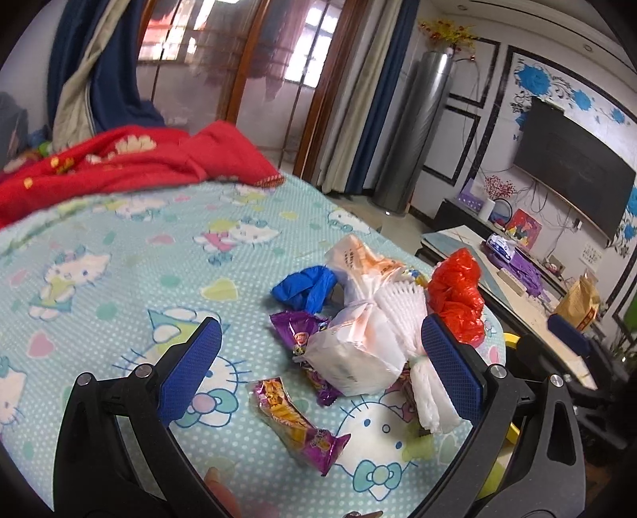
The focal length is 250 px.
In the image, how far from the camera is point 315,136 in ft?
6.688

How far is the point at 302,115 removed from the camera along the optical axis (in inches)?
73.70

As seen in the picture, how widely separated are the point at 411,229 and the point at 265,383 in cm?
232.0

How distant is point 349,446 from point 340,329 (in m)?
0.092

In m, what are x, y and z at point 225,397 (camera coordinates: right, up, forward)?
(-0.066, -0.102, 0.144)

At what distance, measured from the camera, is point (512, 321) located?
0.649 meters

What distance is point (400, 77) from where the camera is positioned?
1.868 m

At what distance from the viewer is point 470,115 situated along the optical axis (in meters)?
1.817

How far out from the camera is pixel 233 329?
7.85 inches

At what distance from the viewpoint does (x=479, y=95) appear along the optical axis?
1672 millimetres

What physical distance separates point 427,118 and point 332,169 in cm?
107.4

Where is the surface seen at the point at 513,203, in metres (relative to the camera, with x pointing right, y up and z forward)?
(1.781, 0.460, 1.683)

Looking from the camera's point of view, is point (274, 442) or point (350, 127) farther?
point (350, 127)

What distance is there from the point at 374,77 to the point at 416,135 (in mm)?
700

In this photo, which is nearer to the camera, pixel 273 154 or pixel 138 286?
pixel 138 286

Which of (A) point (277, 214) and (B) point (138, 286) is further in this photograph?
(A) point (277, 214)

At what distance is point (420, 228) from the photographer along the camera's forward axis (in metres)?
2.342

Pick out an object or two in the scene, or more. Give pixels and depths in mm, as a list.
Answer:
- crumpled red blanket (131, 167): 316 mm
- limp blue glove (306, 287): 217 mm
- bed (119, 247): 225 mm
- soft white plastic bag (350, 355): 137 mm
